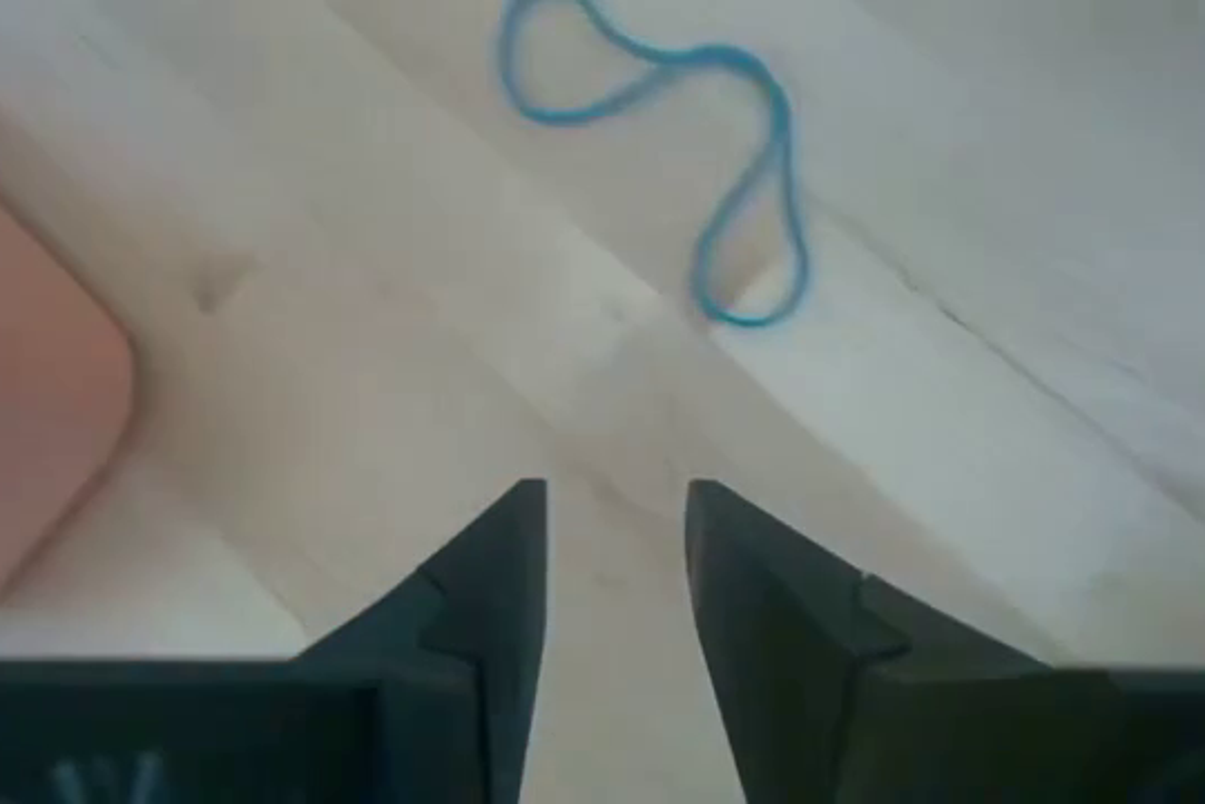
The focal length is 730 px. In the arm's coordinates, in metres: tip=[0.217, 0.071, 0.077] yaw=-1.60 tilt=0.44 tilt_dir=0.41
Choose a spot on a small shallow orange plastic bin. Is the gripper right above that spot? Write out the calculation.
Small shallow orange plastic bin: at (23, 371)
Going straight down, the gripper lands at: (657, 480)
Offset right in the image ~ -0.145 m
Offset up in the image ~ 0.028 m
Image right, in the arm's axes = (cos(yaw), sin(yaw)) = (cos(-1.60), sin(-1.60)) = (-0.029, -1.000)
Image up, in the arm's axes = (-sin(yaw), cos(yaw)) = (1.000, -0.029)
Move = offset right * image right + offset up * image up = -0.145 * (-0.029, -1.000) + 0.028 * (1.000, -0.029) = (0.032, 0.144) m
Goal = tip + move = (0.217, 0.071) + (0.032, 0.144) = (0.249, 0.215) m
Length of the move = sqrt(0.032**2 + 0.144**2) = 0.148 m
Lined up (within 0.02 m)? 0.148 >= 0.02, so no
